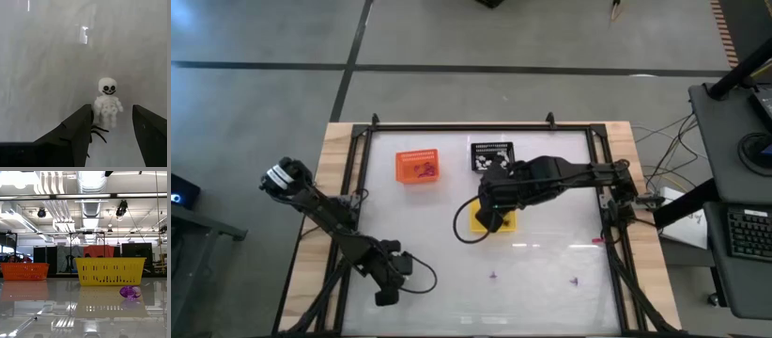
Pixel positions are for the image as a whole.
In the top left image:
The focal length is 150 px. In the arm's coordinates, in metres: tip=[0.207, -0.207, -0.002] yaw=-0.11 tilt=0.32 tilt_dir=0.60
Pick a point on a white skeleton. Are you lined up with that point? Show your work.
White skeleton: pixel (106, 100)
Spot straight below the gripper: (112, 111)
Gap right in the image ≈ -0.005 m
Gap up in the image ≈ 0.009 m
Image right, in the arm's axes = (cos(yaw), sin(yaw)) = (cos(-0.11), sin(-0.11)) = (0.994, -0.110)
Image up, in the arm's axes = (-sin(yaw), cos(yaw)) = (0.110, 0.994)
Move = gap right × image right + gap up × image up = -0.005 × (0.994, -0.110) + 0.009 × (0.110, 0.994) = (-0.004, 0.009) m
New position = tip + move = (0.207, -0.207) + (-0.004, 0.009) = (0.203, -0.198) m
Length of the move = √((-0.004)² + 0.009²) = 0.010 m
Lined up (within 0.02 m)? 0.010 < 0.02, so yes
